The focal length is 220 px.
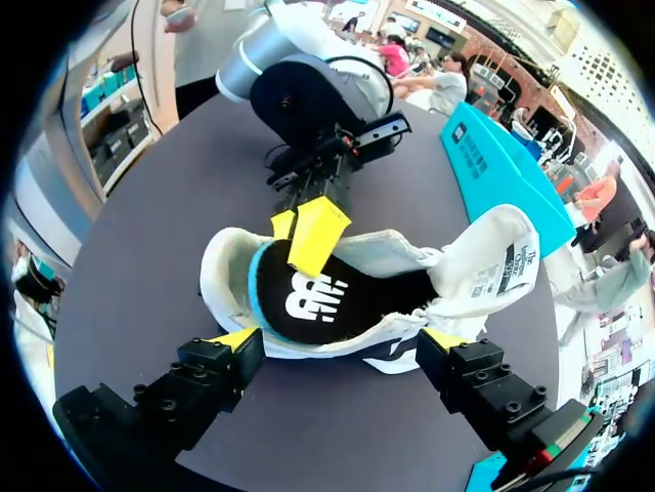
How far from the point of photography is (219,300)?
0.325 feet

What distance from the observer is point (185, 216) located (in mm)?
222

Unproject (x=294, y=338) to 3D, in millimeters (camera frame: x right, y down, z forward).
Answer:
(-26, 47, 109)

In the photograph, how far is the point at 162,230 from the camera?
204 millimetres

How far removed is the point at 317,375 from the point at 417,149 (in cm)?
48.0

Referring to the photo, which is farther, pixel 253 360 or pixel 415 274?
pixel 415 274

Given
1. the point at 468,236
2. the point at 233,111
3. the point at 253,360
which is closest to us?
the point at 253,360

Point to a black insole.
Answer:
(328, 291)

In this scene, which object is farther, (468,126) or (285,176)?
(468,126)

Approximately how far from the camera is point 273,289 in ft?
0.34

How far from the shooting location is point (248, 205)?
0.25 m

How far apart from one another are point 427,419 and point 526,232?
219 millimetres

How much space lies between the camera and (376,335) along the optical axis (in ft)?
0.36

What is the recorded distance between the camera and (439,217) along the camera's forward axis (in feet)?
1.09

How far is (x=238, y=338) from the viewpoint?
8.6 centimetres

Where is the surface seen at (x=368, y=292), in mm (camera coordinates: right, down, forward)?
(20, 29, 153)

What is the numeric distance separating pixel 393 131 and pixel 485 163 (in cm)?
32.3

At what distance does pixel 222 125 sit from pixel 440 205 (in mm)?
447
